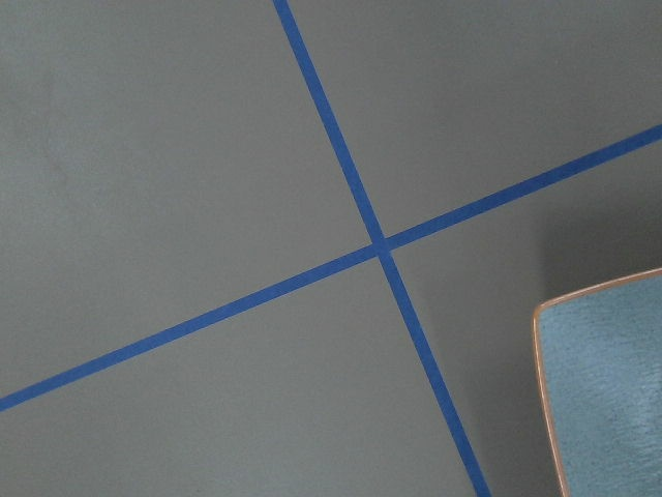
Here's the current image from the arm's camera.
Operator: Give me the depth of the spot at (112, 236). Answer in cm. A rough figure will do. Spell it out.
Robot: Thirty-nine centimetres.
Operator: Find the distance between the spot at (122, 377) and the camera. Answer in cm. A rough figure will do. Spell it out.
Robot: Thirty-nine centimetres.
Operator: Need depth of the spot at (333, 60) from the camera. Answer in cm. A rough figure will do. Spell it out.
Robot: Thirty-seven centimetres.
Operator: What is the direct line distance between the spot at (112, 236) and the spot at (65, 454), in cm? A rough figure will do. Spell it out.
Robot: Nineteen centimetres.
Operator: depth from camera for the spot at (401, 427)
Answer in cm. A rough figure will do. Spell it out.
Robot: Thirty-seven centimetres.
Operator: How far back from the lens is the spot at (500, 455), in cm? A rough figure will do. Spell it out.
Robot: Thirty-six centimetres.
